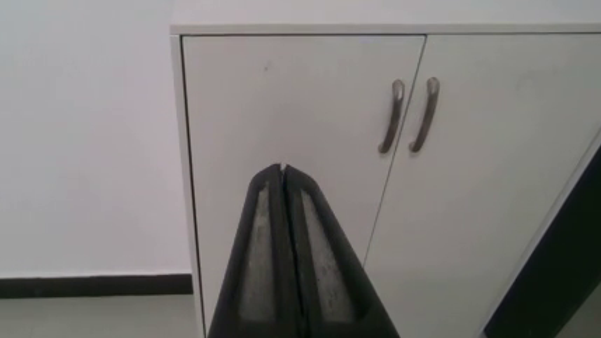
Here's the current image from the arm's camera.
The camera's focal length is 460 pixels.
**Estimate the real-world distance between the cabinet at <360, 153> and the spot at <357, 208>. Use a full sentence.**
The direct distance between the cabinet at <360, 153> and the spot at <357, 208> works out to 3.8 inches.

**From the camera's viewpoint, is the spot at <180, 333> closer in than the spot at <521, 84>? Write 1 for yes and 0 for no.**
0

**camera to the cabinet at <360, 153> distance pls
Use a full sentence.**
From the lens, the cabinet at <360, 153> is about 23.4 inches away.

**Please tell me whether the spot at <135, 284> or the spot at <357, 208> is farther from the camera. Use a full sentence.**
When the spot at <135, 284> and the spot at <357, 208> are compared by camera distance, the farther is the spot at <135, 284>.

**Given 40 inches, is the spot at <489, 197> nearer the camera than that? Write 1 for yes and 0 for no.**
1

